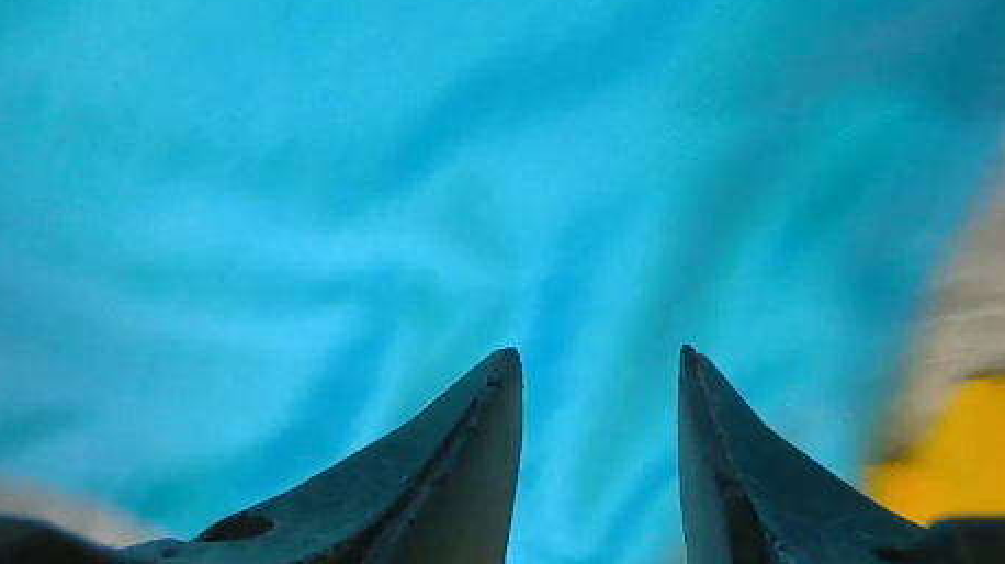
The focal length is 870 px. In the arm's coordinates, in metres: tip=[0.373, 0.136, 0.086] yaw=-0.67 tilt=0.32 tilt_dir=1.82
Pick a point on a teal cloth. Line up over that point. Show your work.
Teal cloth: pixel (343, 69)
Where the gripper would land: (685, 155)
Offset right in the picture ≈ -0.085 m
Offset up in the picture ≈ 0.013 m
Picture right, in the arm's axes = (cos(yaw), sin(yaw)) = (cos(-0.67), sin(-0.67)) = (0.784, -0.621)
Picture up, in the arm's axes = (-sin(yaw), cos(yaw)) = (0.621, 0.784)
Move = offset right · picture right + offset up · picture up = -0.085 · (0.784, -0.621) + 0.013 · (0.621, 0.784) = (-0.059, 0.063) m
Goal = tip + move = (0.373, 0.136) + (-0.059, 0.063) = (0.314, 0.199) m
Length of the move = √((-0.059)² + 0.063²) = 0.086 m
Already lined up (within 0.02 m)? 0.086 ≥ 0.02, so no
